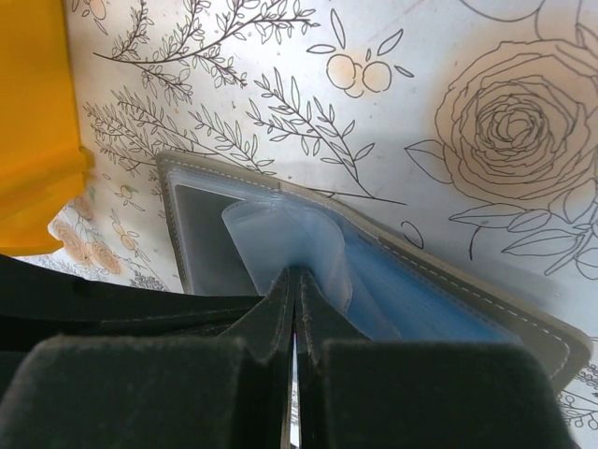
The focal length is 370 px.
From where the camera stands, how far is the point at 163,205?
18.2 centimetres

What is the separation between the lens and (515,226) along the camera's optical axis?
0.100 metres

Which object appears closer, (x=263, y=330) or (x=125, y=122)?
(x=263, y=330)

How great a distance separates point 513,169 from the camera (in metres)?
0.093

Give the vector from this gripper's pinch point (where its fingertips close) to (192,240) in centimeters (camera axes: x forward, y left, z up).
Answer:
(3.3, 5.2, 1.3)

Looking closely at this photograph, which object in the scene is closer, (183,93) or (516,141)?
(516,141)

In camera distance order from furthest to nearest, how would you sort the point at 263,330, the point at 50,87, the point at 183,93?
1. the point at 50,87
2. the point at 183,93
3. the point at 263,330

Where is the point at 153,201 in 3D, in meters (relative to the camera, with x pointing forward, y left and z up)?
(0.185, 0.074, 0.014)

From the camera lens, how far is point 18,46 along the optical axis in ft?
0.456

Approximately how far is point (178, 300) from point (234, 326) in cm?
5.0

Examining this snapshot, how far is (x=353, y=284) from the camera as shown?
0.468 ft

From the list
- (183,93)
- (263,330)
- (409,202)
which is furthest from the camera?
(183,93)

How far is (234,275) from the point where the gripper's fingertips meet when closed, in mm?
41

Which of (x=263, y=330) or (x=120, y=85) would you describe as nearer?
(x=263, y=330)

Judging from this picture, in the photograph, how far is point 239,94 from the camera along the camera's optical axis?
0.124m

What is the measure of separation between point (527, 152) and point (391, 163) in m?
0.035

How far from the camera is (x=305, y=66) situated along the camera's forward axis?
0.107 metres

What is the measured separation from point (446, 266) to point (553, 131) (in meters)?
0.050

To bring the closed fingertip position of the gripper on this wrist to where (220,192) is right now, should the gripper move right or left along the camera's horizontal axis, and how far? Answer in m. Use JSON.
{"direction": "left", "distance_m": 0.031}

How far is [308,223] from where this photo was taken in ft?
0.447

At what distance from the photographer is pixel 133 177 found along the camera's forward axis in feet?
0.601

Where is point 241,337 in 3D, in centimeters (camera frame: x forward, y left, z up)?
(8.0, 1.3, -2.4)

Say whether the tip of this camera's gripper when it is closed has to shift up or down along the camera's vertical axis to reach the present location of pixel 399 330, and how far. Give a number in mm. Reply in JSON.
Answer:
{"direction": "down", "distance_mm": 18}

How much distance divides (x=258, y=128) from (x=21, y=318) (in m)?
0.089

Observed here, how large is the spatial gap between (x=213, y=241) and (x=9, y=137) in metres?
0.096

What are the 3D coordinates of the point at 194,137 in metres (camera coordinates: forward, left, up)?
(0.146, 0.042, 0.036)

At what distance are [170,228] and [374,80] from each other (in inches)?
5.20
